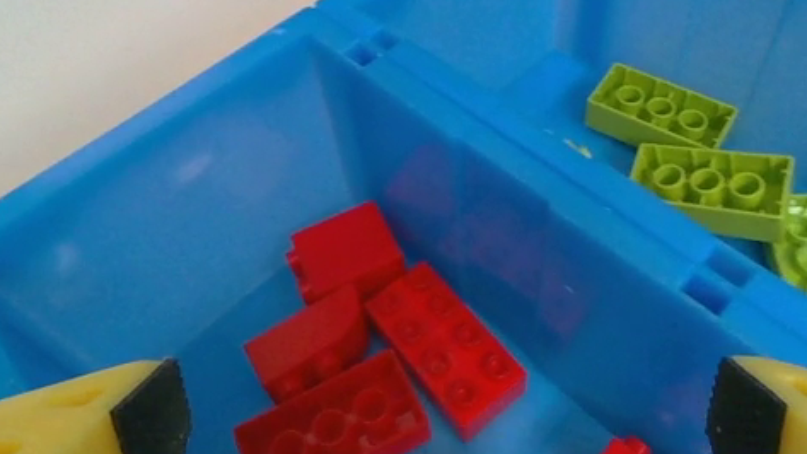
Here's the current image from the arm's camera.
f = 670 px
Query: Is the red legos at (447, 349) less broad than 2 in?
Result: Yes.
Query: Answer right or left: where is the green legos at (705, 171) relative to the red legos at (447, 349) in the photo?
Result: Right.
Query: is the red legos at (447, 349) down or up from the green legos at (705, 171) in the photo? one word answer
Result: Down.
